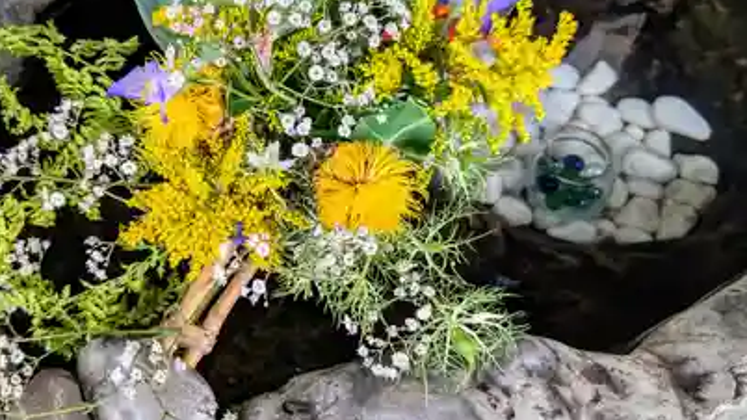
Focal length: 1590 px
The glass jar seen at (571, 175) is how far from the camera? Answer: 1.365 m, roughly.
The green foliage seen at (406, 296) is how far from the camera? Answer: 1.170 m, roughly.
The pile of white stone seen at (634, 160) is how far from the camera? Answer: 1.375 m, roughly.
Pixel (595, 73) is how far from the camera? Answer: 1.392 m, roughly.
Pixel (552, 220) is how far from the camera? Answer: 1.357 m, roughly.
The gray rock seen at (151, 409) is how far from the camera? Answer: 1.086 m, roughly.
